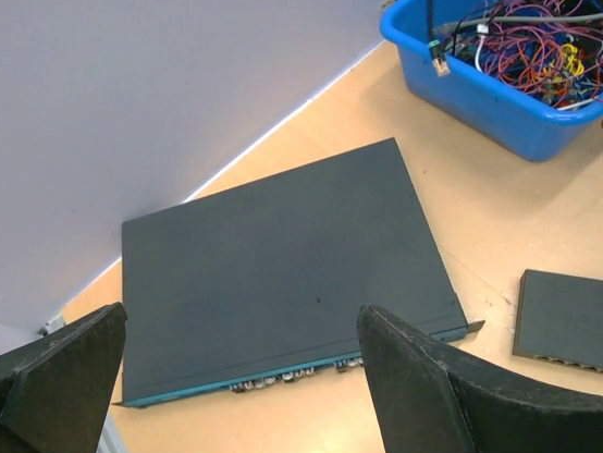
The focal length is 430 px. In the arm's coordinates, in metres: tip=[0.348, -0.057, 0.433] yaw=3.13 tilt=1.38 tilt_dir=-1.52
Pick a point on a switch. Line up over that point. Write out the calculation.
Switch: pixel (243, 317)
Spot straight below the gripper: (365, 434)
Offset right in the image: about -0.136 m
Offset up in the image: about 0.144 m
Image right, in the arm's axes = (cos(yaw), sin(yaw)) = (cos(3.13), sin(3.13)) = (-1.000, 0.012)
Image up, in the arm's axes = (-sin(yaw), cos(yaw)) = (-0.012, -1.000)
Move = offset right * image right + offset up * image up = -0.136 * (-1.000, 0.012) + 0.144 * (-0.012, -1.000) = (0.134, -0.146) m
Goal = tip + move = (0.348, -0.057) + (0.134, -0.146) = (0.482, -0.203) m
Distance to move = sqrt(0.134^2 + (-0.146)^2) = 0.198 m
Lined up to begin with (within 0.02 m)? 0.198 >= 0.02, so no
